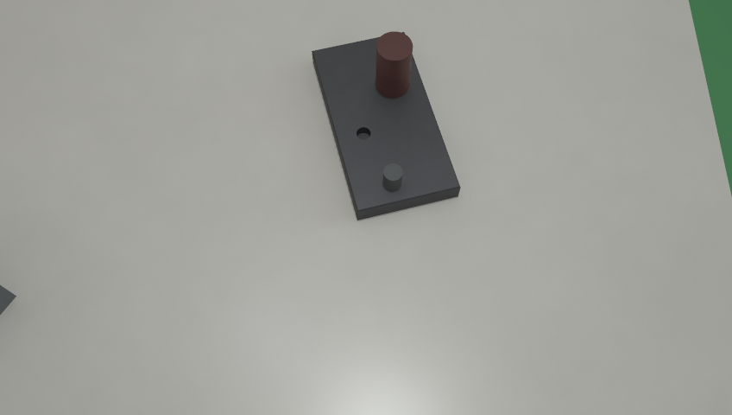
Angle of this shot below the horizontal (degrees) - 64°
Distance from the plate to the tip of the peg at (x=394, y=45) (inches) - 1 inch
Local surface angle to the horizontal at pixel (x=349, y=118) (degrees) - 0°
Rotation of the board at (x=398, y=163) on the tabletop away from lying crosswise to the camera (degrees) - 75°
